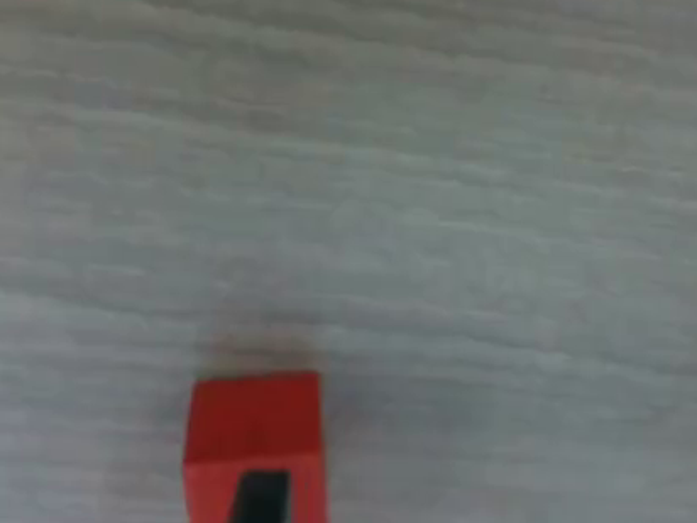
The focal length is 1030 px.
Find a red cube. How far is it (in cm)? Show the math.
Position in the image: (254, 425)
Opposite edges: (183, 465), (323, 456)
Size in the image = √((323 − 183)² + (465 − 456)²) = 140 px
True size ≈ 2.5 cm
Depth = focal length × true size ÷ size in the image = 1030 × 2.5 ÷ 140 = 18.4 cm
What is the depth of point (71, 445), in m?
0.214
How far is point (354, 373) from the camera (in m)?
0.213
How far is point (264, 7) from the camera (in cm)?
18.5
